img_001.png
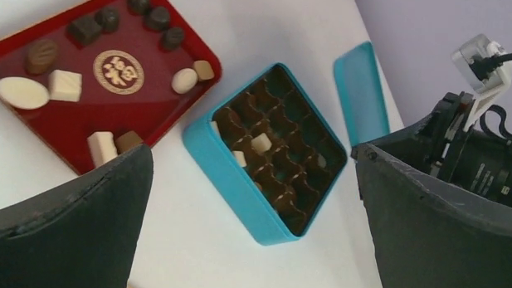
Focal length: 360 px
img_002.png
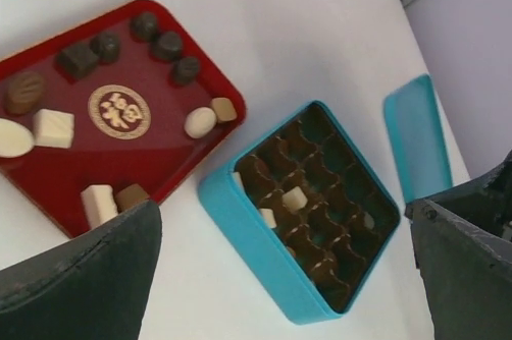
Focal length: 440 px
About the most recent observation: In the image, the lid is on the right.
